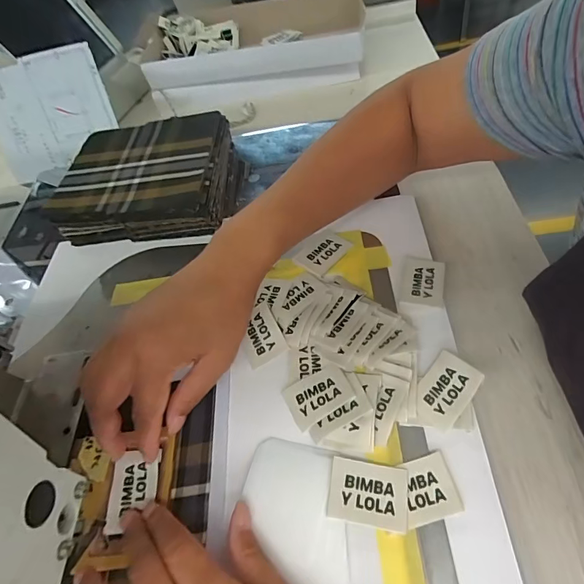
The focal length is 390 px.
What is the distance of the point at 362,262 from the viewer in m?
0.348

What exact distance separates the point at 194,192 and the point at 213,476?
246mm

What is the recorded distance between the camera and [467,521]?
24.3cm

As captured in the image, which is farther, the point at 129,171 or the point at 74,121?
the point at 74,121

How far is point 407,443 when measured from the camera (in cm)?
26.9

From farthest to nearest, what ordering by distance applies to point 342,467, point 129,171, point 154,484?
point 129,171 > point 154,484 > point 342,467

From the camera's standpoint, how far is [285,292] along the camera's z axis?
34.4 cm

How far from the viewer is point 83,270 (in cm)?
42.1

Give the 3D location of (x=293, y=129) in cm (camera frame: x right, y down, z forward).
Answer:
(0.3, -20.7, 47.0)

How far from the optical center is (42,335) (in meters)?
0.390

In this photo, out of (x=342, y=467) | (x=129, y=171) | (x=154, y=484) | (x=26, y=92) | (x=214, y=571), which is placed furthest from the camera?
(x=26, y=92)

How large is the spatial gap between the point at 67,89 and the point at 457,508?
60.0 centimetres

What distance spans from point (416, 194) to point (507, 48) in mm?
176

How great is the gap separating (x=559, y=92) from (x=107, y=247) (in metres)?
0.426

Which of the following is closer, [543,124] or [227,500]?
[543,124]

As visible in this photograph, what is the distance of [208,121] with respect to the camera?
0.436 meters

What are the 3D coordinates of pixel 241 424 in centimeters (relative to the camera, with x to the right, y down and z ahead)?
(-3.6, 9.6, 30.3)

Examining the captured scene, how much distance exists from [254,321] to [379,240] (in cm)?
13.9

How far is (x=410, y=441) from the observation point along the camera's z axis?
269 mm

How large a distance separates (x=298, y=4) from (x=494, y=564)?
0.685m

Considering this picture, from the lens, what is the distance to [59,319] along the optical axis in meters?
0.396

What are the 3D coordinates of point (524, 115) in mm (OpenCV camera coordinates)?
(158, -120, 239)

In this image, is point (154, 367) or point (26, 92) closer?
point (154, 367)
